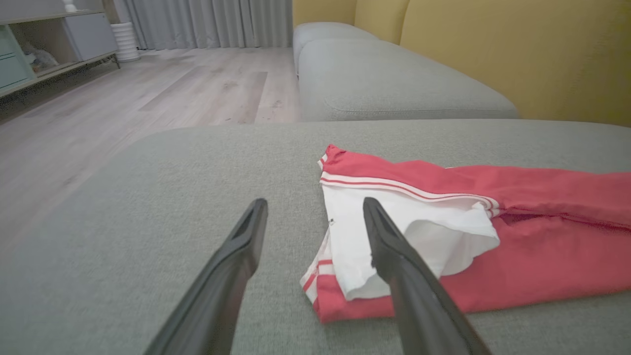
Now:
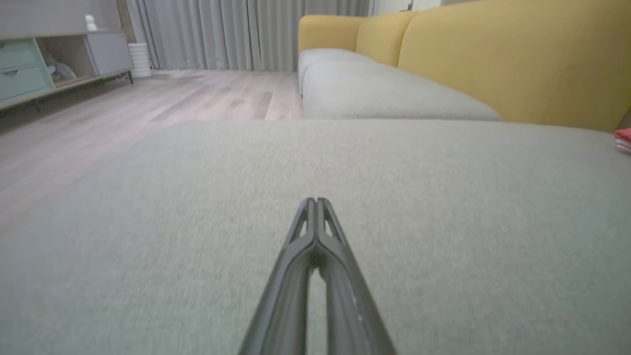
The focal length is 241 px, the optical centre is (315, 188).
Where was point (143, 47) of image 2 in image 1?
[127, 27]
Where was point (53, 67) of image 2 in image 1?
[32, 55]
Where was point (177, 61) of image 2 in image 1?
[165, 40]
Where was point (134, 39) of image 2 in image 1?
[117, 19]
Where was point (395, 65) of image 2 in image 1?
[397, 42]
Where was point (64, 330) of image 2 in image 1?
out of view
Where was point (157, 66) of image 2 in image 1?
[145, 46]
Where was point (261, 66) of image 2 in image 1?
[254, 42]
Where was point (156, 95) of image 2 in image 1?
[144, 81]
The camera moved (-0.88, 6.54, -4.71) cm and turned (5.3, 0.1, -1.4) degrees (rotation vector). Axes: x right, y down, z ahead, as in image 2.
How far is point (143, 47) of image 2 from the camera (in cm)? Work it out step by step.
Same point in image 1: (127, 27)
Lens distortion: too large to triangulate
Depth: about 250.8 cm
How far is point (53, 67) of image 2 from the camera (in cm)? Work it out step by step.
Same point in image 1: (32, 55)
Lens distortion: too large to triangulate
Depth: about 168.5 cm
